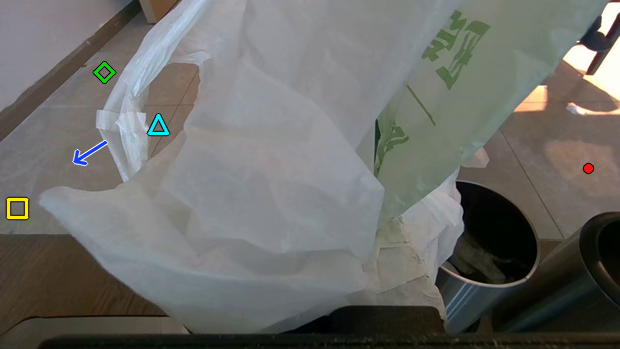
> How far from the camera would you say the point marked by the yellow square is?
92.7 cm
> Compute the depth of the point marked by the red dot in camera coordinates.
99.7 cm
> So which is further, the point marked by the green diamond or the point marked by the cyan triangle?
The point marked by the green diamond
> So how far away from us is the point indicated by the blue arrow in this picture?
106.1 cm
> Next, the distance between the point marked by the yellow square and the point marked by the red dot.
177.4 cm
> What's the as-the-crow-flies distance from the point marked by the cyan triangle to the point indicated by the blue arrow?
29.5 cm
